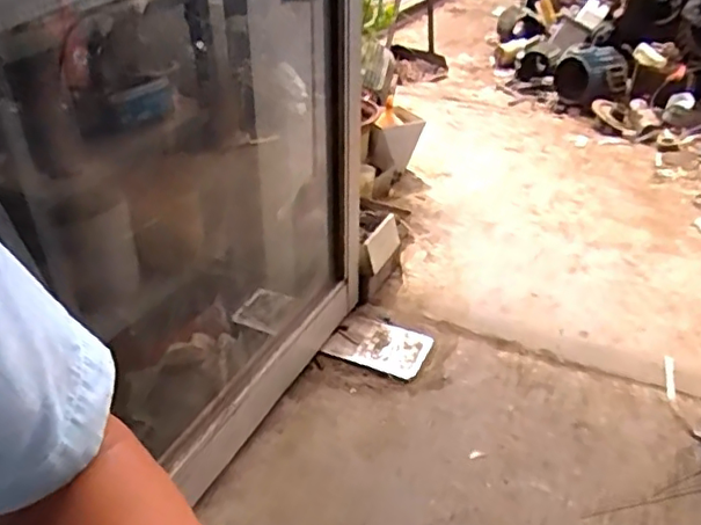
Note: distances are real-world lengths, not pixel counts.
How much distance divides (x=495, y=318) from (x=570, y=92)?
1.62 m

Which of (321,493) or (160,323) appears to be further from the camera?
(321,493)

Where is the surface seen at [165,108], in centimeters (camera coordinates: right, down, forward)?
(-28.1, -23.3, 100.1)

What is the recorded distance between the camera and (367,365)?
1.26m

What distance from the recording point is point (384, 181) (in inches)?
75.58

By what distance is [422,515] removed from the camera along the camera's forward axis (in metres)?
0.98

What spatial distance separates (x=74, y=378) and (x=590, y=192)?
1.76 metres

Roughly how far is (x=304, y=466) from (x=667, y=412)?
0.64m

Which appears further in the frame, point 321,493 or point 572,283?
point 572,283

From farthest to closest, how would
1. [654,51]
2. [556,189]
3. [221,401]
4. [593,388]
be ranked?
[654,51] > [556,189] > [593,388] > [221,401]

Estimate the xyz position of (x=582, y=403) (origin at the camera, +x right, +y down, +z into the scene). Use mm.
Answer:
(410, 250, 1172)

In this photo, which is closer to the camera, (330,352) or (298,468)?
(298,468)

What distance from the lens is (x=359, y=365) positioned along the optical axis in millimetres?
1249

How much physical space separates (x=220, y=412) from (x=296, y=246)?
1.538ft

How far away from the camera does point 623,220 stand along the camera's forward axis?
70.96 inches

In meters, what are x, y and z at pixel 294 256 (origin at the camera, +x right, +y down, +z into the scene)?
(-0.116, -0.012, 1.385)

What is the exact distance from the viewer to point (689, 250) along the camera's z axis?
161.2 centimetres

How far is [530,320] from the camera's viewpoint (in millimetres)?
1371

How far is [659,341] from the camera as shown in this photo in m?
1.32

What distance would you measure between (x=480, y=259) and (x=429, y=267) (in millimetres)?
124

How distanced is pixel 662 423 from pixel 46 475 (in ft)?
3.54

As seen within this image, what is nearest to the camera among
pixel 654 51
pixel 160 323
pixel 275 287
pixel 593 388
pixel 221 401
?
pixel 160 323

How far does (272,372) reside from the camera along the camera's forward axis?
123.4cm
